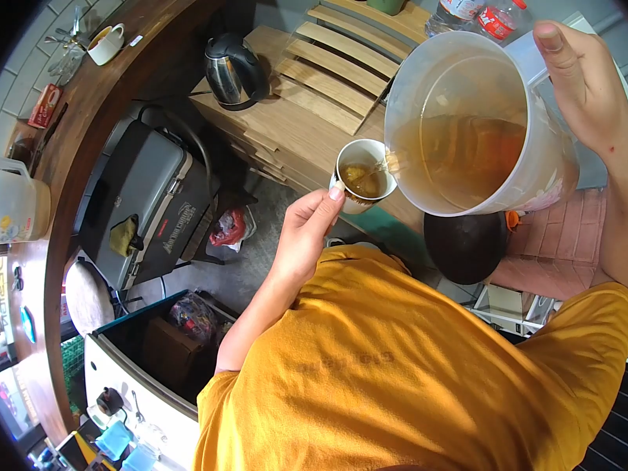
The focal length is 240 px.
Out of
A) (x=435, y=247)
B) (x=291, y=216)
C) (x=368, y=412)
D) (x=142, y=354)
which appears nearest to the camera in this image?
(x=368, y=412)

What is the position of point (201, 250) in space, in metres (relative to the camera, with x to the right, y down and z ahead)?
(-0.512, 0.064, 1.015)

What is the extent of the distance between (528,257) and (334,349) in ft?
2.389

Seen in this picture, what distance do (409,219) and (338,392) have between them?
58.6 centimetres

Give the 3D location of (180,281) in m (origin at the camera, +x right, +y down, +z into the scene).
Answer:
(-0.910, 0.303, 1.434)

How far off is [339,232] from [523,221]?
103.5cm

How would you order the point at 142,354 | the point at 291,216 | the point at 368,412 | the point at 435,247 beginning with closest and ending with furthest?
1. the point at 368,412
2. the point at 291,216
3. the point at 435,247
4. the point at 142,354

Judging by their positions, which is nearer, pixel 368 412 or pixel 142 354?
pixel 368 412

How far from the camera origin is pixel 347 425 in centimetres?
13.1

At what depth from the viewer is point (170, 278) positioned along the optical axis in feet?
4.789

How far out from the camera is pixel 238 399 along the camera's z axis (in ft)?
0.607

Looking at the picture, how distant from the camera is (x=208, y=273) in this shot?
1.374 metres

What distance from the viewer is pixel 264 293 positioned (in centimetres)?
28.6

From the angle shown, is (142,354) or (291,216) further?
(142,354)

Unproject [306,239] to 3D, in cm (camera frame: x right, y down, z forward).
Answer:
(-0.7, 0.4, 24.7)

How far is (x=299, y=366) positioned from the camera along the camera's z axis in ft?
0.638

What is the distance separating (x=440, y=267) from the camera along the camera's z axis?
0.623 meters

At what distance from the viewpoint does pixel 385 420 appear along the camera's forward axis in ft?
0.422

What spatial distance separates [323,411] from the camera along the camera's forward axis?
0.148 m

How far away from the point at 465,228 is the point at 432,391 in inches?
25.15

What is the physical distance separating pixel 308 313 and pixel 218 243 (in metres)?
1.014

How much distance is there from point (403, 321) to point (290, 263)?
13.5 cm
